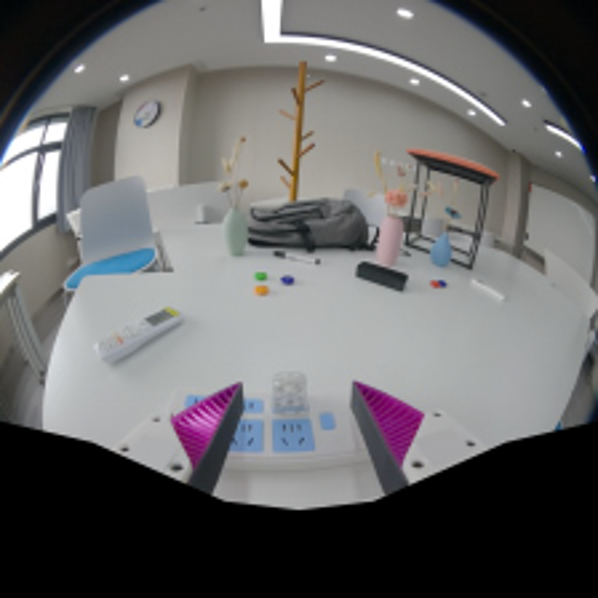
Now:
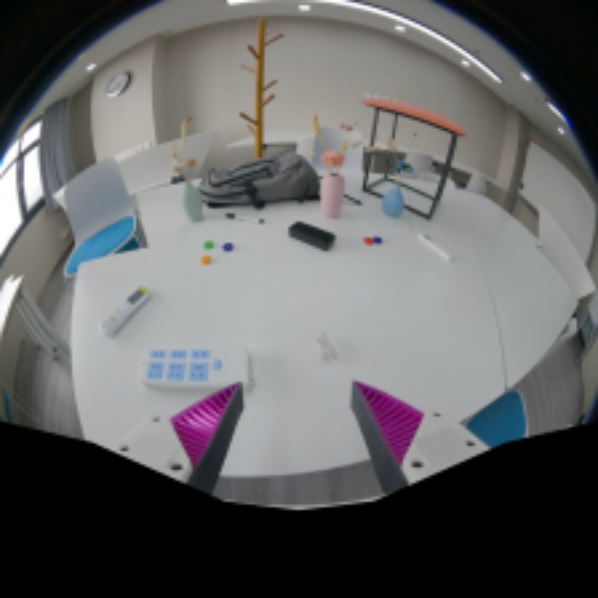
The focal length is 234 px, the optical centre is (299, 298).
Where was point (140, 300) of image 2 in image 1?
[164, 323]
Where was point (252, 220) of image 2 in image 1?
[305, 260]
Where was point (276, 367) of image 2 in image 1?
hidden
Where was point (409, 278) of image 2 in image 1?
[483, 316]
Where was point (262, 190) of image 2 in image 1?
[316, 231]
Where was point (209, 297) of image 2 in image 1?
[276, 331]
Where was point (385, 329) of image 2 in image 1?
[488, 361]
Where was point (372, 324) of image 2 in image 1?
[475, 357]
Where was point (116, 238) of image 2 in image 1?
[131, 265]
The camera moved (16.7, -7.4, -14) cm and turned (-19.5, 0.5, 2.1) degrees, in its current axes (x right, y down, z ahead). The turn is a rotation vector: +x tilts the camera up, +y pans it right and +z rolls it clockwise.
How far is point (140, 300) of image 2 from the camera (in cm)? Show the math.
In image 1: (164, 323)
Lens distortion: too large to triangulate
Estimated depth ~ 47.7 cm
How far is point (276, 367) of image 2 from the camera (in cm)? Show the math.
In image 1: hidden, so can't triangulate
Estimated depth ~ 41.2 cm
